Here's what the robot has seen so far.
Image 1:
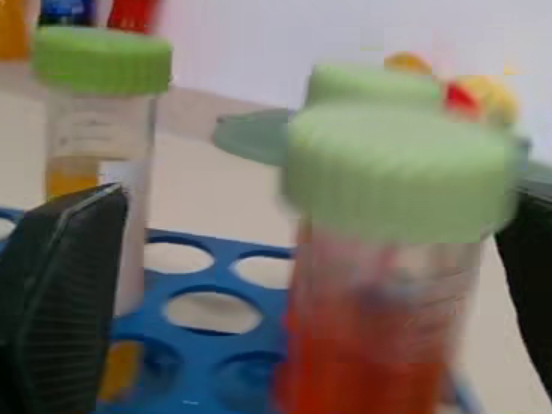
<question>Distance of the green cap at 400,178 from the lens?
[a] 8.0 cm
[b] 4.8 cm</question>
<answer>[a]</answer>
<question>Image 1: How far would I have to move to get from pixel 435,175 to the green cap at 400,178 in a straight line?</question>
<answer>0.5 cm</answer>
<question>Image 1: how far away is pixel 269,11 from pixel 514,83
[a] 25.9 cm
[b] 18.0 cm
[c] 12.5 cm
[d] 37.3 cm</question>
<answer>[a]</answer>
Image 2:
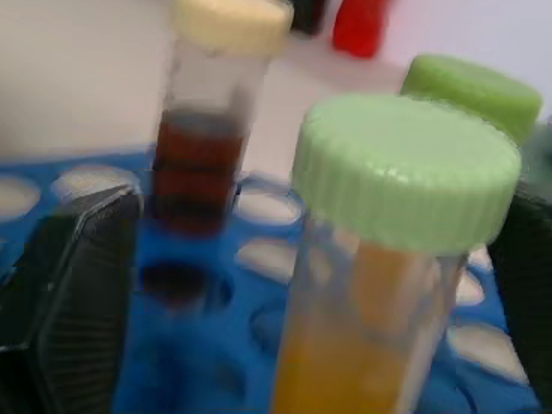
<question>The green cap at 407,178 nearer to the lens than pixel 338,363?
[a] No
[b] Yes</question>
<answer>[b]</answer>
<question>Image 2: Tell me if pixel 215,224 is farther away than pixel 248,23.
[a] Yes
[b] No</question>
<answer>[a]</answer>
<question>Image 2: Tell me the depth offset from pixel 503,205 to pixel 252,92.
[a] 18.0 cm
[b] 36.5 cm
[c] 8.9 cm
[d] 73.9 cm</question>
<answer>[c]</answer>
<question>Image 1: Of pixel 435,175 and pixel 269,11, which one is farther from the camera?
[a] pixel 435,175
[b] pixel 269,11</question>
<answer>[b]</answer>
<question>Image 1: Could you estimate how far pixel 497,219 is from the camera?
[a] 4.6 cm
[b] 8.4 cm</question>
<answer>[b]</answer>
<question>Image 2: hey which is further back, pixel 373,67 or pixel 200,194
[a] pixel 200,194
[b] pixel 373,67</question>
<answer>[b]</answer>
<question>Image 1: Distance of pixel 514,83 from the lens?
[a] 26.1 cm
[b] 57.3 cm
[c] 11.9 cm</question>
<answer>[b]</answer>
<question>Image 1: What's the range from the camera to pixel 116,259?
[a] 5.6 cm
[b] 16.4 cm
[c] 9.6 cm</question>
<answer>[c]</answer>
